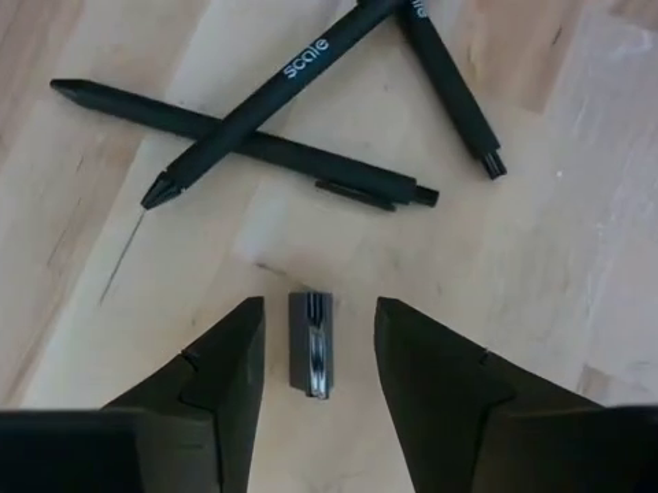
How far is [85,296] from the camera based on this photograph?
0.150 m

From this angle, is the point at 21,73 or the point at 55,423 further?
the point at 21,73

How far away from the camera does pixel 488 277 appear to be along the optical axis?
16.4cm

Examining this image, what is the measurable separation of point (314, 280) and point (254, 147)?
51 mm

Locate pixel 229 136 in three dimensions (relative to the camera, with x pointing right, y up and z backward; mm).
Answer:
(-33, 37, -145)

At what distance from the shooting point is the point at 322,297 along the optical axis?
0.143m

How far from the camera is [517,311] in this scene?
0.164m

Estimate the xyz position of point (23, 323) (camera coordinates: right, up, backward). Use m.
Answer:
(-0.108, -0.027, -0.147)

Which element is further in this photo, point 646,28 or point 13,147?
point 646,28

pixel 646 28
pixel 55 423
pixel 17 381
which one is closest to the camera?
pixel 55 423

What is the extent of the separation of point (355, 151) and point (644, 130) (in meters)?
0.108

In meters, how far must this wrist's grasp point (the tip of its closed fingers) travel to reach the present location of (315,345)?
0.033

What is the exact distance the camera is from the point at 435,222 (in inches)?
6.48

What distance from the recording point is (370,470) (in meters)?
0.153

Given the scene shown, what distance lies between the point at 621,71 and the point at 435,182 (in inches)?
3.32

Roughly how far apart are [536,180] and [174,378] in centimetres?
15.1

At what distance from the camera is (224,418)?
5.9 centimetres

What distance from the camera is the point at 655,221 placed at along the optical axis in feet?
0.565

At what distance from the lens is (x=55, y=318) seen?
14.8 centimetres

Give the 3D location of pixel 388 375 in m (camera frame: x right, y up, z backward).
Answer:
(0.013, -0.028, -0.099)

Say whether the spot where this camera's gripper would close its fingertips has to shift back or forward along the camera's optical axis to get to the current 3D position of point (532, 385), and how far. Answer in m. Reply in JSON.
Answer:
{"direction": "back", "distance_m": 0.041}

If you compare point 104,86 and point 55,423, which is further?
point 104,86

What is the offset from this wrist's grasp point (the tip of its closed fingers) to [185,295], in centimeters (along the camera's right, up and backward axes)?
(-5.0, 0.1, -4.3)

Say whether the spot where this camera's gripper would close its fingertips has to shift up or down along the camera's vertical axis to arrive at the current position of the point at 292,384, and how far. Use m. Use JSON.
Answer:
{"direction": "down", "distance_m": 0.029}

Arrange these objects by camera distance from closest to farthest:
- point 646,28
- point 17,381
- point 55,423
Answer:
point 55,423
point 17,381
point 646,28

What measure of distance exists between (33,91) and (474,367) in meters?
0.175

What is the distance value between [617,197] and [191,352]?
16.6 centimetres
